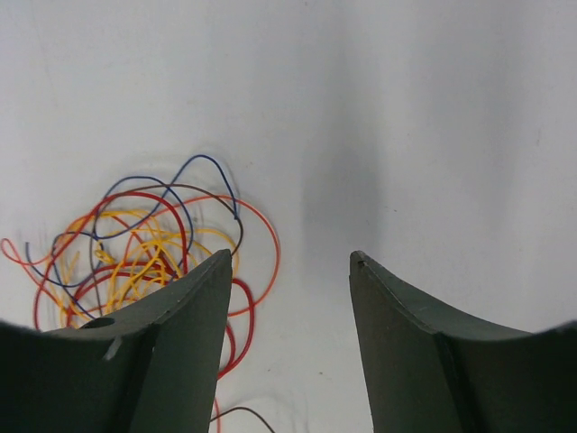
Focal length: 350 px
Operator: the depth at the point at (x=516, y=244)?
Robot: 20.5 cm.
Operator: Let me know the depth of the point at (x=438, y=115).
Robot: Somewhere near 21.2 cm.
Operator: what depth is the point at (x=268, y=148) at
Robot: About 24.6 cm.
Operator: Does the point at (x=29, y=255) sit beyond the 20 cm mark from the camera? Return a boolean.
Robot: true
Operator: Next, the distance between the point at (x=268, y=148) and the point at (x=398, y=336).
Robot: They're about 18.6 cm apart.
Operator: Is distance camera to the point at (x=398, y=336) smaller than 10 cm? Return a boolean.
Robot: true
